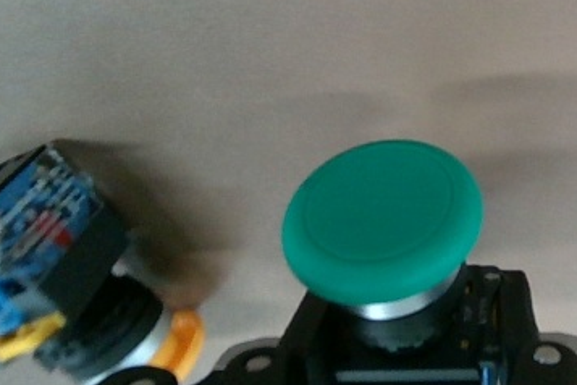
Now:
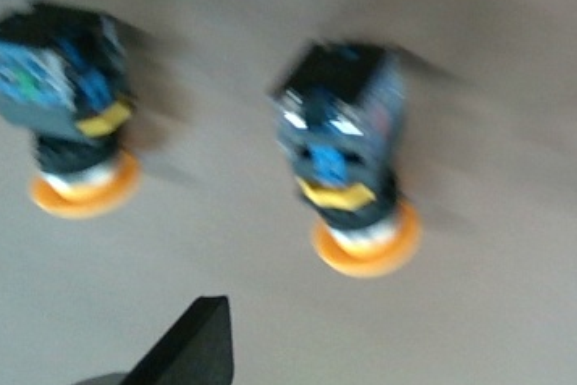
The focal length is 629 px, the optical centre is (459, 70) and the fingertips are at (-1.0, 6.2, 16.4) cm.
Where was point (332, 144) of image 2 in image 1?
out of view
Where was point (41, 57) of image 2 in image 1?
out of view
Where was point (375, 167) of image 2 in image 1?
[36, 288]
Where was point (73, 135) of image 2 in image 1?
out of view
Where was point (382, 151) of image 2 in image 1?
[51, 264]
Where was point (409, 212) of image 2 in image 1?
[195, 316]
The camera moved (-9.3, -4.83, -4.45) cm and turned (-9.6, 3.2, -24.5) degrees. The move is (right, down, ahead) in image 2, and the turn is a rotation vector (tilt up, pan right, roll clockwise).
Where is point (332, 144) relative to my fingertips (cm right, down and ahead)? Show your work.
In image 1: out of view, so can't triangulate
Depth ≈ 19.3 cm
Right of the camera = (x − centre x) × depth / focal length = (332 − 459) × 19.3 / 629 = -3.9 cm
Down from the camera = (y − centre y) × depth / focal length = (144 − 70) × 19.3 / 629 = 2.3 cm
Offset = (right, down, depth) − fingertips = (-3.9, 2.3, 19.3) − (-1.0, 6.2, 16.4) = (-2.9, -3.9, 2.9) cm
Between the fingers? no
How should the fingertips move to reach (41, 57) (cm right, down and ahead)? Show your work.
In image 1: out of view, so can't triangulate
Depth ≈ 21.0 cm
Right of the camera = (x − centre x) × depth / focal length = (41 − 459) × 21.0 / 629 = -14.0 cm
Down from the camera = (y − centre y) × depth / focal length = (57 − 70) × 21.0 / 629 = -0.4 cm
Offset = (right, down, depth) − fingertips = (-14.0, -0.4, 21.0) − (-1.0, 6.2, 16.4) = (-13.0, -6.6, 4.6) cm
Between the fingers? no
